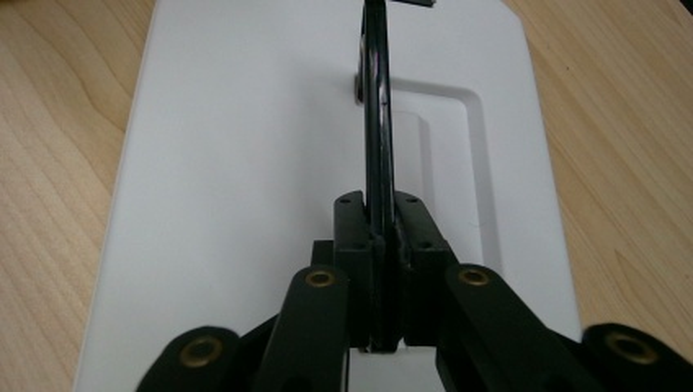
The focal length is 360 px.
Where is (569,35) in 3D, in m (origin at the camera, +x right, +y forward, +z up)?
(0.144, 0.227, 0.103)

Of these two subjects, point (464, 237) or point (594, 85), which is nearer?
point (464, 237)

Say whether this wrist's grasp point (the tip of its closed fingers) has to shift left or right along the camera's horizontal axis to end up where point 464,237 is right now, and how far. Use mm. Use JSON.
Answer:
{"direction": "right", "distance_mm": 42}

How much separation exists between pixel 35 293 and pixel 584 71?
0.303 metres

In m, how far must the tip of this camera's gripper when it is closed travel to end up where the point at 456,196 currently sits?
0.058

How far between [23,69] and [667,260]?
333mm

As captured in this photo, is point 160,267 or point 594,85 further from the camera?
point 594,85

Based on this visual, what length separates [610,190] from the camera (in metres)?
0.200

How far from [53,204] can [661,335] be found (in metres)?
0.291

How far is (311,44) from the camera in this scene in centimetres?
16.0

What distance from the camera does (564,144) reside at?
0.663 feet

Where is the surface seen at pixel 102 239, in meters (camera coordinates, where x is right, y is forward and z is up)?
(-0.098, 0.142, -0.018)

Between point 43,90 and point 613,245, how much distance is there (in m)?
0.288

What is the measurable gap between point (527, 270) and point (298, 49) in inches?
5.37

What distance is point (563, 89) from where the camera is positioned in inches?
8.38

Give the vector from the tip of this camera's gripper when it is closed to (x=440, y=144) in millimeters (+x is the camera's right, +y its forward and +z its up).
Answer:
(34, 47, 30)

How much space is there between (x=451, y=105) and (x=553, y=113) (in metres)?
0.082

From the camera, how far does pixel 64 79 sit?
15.5 cm

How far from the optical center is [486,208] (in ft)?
0.500

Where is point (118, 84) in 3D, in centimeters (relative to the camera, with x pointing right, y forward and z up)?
(-10.3, 16.0, 5.1)

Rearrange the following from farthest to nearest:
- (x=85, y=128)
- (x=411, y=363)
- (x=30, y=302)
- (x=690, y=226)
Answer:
(x=690, y=226), (x=85, y=128), (x=30, y=302), (x=411, y=363)

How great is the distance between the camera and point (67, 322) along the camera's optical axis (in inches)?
5.19

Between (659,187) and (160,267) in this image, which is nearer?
(160,267)

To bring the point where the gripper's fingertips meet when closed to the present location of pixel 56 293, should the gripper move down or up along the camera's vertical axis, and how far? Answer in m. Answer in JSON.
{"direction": "down", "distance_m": 0.030}

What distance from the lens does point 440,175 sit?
155mm

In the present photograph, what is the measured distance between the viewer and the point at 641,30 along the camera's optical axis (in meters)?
0.243

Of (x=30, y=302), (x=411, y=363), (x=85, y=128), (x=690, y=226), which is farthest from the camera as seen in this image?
(x=690, y=226)
